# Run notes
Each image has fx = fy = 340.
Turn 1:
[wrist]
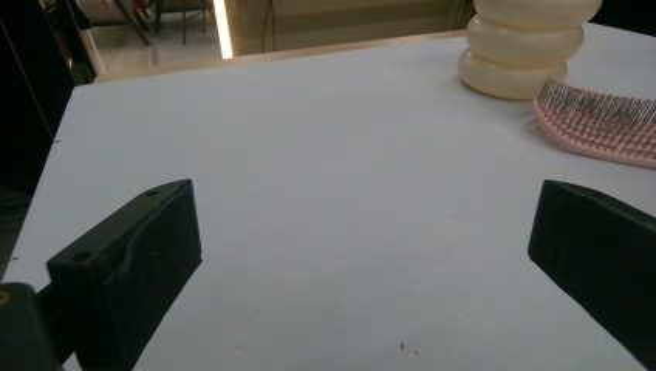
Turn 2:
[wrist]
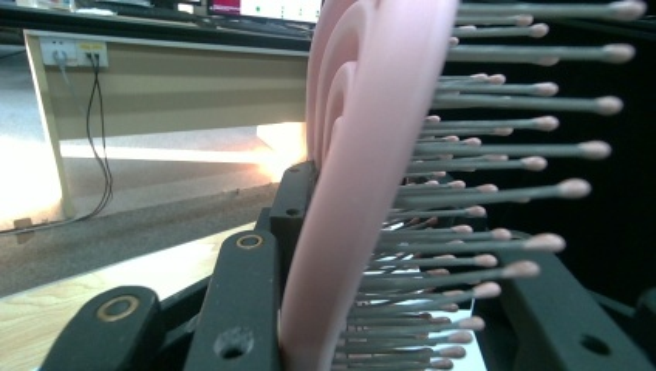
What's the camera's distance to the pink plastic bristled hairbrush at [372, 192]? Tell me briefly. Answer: About 4.6 centimetres.
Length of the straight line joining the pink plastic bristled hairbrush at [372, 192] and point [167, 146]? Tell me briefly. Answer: Estimated: 212.9 centimetres.
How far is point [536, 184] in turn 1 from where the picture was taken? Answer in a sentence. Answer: Point [536, 184] in turn 1 sits about 22.1 centimetres away.
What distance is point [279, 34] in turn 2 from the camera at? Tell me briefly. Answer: About 117.4 centimetres from the camera.
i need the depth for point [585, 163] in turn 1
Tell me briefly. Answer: 24.3 centimetres.
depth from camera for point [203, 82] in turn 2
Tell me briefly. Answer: Approximately 139.4 centimetres.
